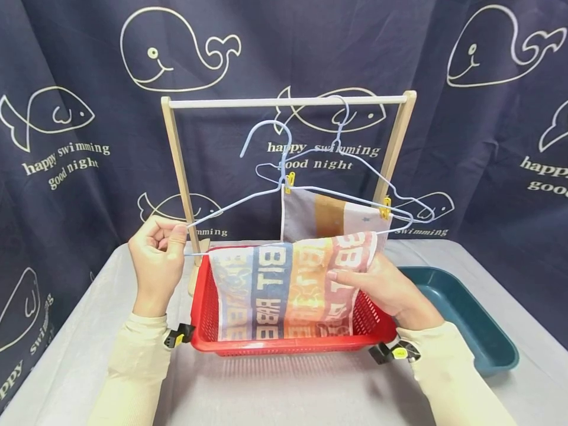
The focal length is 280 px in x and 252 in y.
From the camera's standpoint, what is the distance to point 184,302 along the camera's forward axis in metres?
0.622

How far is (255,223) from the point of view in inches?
31.14

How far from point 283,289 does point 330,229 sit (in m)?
0.246

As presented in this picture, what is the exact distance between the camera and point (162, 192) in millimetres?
706

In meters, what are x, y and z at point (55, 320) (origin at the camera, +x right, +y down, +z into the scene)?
(-0.501, 0.265, 0.563)

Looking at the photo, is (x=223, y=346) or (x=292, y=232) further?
(x=292, y=232)

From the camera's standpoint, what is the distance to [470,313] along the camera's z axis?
0.605m

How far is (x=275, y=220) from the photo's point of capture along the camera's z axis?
79.2 centimetres

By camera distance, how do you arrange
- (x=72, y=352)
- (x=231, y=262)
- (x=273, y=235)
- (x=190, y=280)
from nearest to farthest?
(x=231, y=262) < (x=72, y=352) < (x=190, y=280) < (x=273, y=235)

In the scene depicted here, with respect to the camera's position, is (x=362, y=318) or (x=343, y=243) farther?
(x=362, y=318)

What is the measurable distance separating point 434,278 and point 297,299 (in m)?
0.367

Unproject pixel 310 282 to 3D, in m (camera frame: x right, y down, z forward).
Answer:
(0.043, 0.125, 0.459)

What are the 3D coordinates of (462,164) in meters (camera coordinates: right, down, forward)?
(0.426, -0.129, 0.719)

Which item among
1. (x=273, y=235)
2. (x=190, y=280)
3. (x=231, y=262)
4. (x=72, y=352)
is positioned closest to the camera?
(x=231, y=262)

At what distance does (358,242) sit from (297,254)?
9.5 cm

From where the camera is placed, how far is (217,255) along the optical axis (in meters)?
0.411

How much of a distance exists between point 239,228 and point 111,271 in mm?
360

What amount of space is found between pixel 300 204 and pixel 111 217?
0.535 meters

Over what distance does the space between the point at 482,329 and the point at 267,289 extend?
43.7cm

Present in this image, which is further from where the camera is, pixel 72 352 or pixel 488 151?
pixel 488 151

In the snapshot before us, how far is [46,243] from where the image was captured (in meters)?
0.548

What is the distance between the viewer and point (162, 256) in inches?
13.53

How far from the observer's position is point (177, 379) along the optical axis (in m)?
0.478
